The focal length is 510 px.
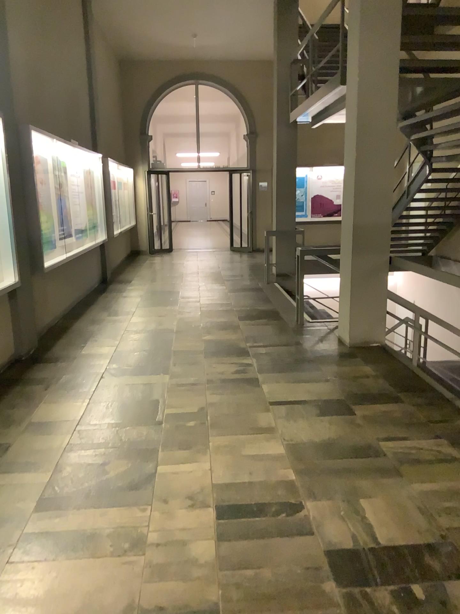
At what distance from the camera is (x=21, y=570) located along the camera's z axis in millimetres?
2076

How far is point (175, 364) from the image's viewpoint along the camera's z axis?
15.1 feet

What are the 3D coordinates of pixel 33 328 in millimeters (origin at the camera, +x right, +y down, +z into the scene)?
(-1860, 269, 4832)

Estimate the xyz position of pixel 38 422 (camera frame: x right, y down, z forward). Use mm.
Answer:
(-1301, 830, 3463)

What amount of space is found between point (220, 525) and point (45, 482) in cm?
102

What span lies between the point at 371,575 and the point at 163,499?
3.46ft

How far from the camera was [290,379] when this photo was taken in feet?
13.8

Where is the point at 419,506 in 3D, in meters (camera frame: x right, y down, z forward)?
(0.92, 1.00, 2.46)

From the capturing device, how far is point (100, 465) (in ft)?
9.47

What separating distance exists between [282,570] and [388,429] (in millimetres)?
1498

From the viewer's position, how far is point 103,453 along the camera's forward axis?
3.02 m

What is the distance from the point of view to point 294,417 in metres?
3.49

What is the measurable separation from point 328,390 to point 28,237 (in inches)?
118

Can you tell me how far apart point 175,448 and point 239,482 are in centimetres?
54

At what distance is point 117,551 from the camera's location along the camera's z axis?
219 cm

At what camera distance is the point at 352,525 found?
2.32m

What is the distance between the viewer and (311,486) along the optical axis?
2641mm

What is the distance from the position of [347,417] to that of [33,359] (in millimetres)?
2973
